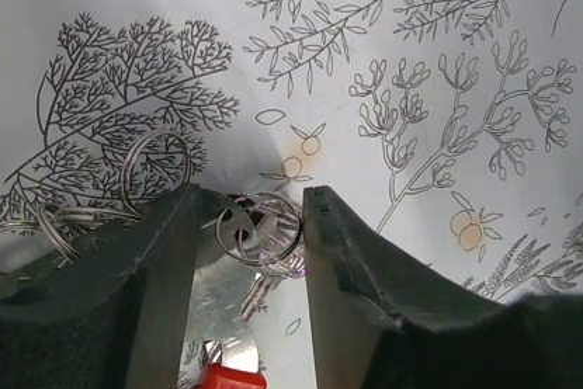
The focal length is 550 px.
Question: What's the horizontal offset of the cloth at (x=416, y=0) from the tool tip in this view in centimeters?
Answer: right: 5.4 centimetres

